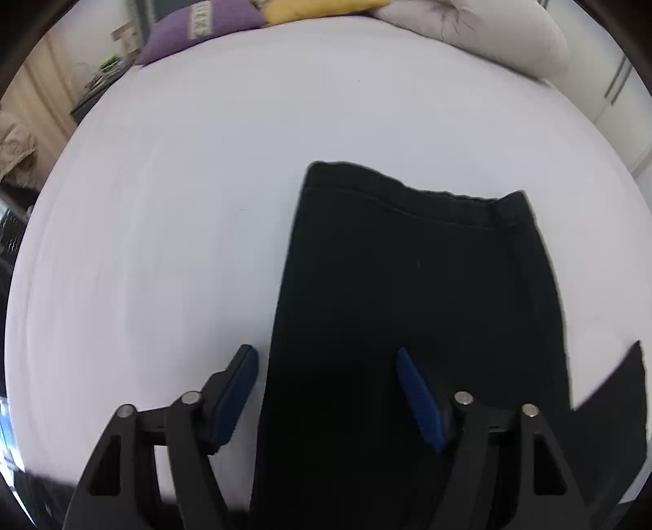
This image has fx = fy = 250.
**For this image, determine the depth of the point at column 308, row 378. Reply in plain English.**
Its depth is about 4.3 inches.

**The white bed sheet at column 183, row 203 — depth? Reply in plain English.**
5.6 inches from the camera.

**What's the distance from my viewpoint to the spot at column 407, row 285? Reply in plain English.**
Approximately 5.1 inches.

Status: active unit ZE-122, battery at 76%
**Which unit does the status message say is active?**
ZE-122

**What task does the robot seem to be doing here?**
Folding a garment on a bed

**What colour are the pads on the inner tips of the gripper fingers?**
The pads on the gripper tips are blue.

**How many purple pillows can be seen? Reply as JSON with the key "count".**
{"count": 1}

